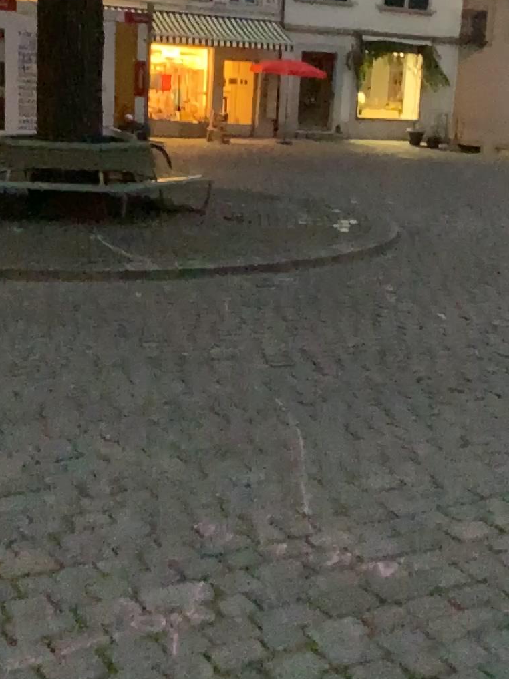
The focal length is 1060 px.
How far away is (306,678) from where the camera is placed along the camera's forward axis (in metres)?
2.59

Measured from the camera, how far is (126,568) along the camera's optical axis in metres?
3.17

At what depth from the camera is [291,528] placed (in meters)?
3.49

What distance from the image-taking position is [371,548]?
3351 mm

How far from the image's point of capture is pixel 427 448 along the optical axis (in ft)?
14.2

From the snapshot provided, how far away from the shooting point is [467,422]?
4655 mm

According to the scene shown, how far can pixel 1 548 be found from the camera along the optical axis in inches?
129

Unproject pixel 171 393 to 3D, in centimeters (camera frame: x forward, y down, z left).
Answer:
(493, 25, 38)

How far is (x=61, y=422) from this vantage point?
4.47 metres

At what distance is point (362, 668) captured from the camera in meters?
2.64
